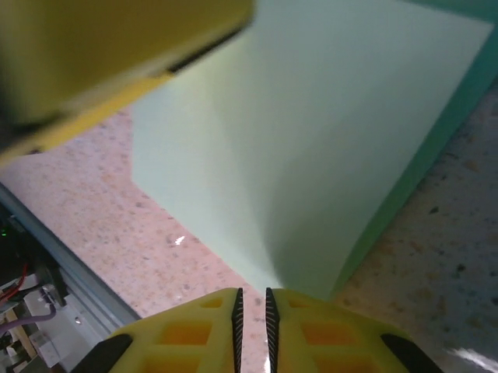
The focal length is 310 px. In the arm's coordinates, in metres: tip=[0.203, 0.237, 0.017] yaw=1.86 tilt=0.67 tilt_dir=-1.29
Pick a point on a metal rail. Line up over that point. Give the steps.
Metal rail: pixel (72, 286)
Where the gripper would land: (276, 280)
Error right in the image ≈ -0.259 m
Error up in the image ≈ -0.157 m
Image right, in the arm's axes = (cos(yaw), sin(yaw)) = (cos(1.86), sin(1.86)) = (-0.285, 0.958)
Image up, in the arm's axes = (-sin(yaw), cos(yaw)) = (-0.958, -0.285)
Move = error right × image right + error up × image up = -0.259 × (-0.285, 0.958) + (-0.157) × (-0.958, -0.285) = (0.224, -0.203) m
Target = tip + move = (0.203, 0.237) + (0.224, -0.203) = (0.427, 0.034) m
Distance to move = √(0.224² + (-0.203)²) = 0.302 m
Lined up to begin with (within 0.02 m)? 0.302 ≥ 0.02, so no
